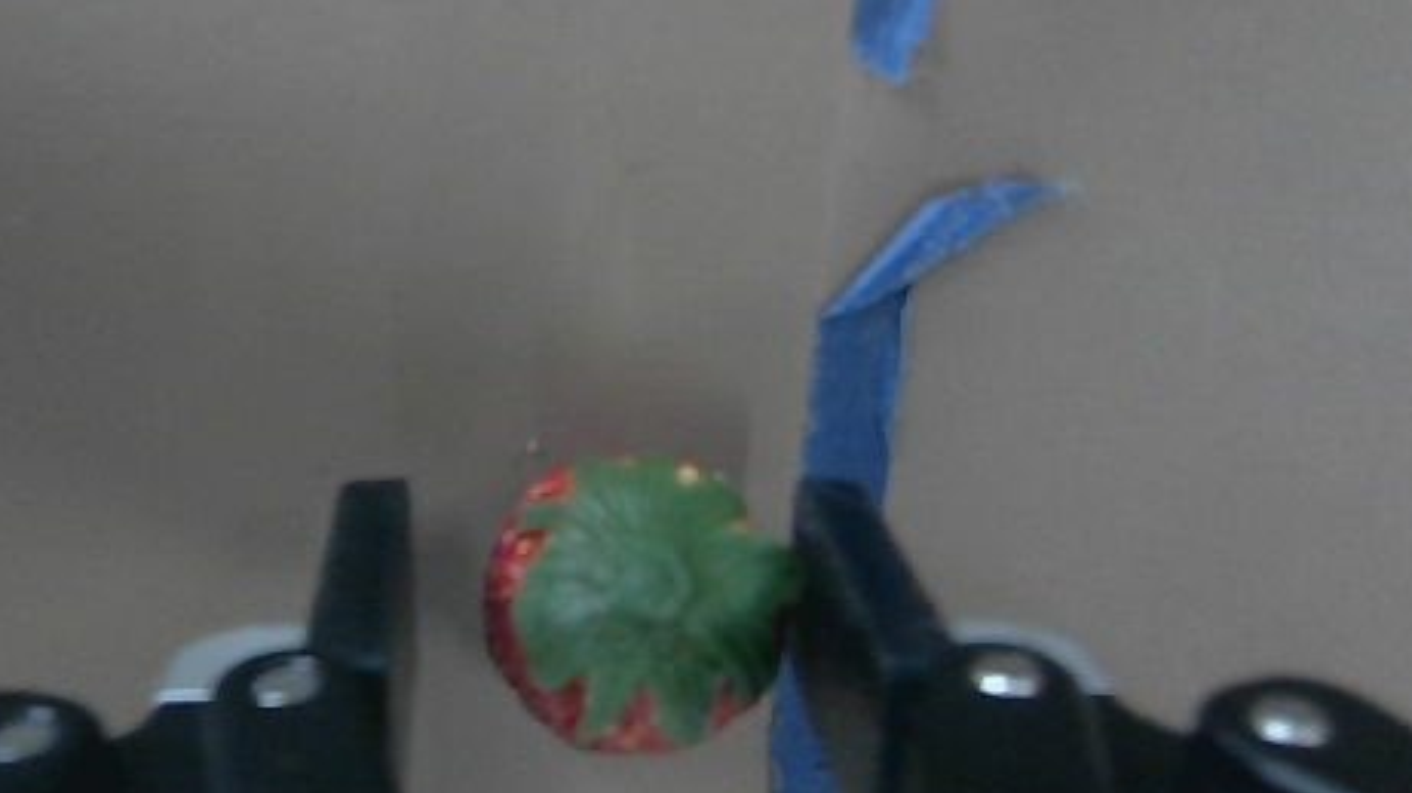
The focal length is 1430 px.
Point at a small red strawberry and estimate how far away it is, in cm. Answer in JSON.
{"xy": [638, 601], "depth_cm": 13.6}
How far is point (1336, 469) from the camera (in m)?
0.158
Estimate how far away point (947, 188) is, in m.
0.149
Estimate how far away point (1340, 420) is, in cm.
15.6
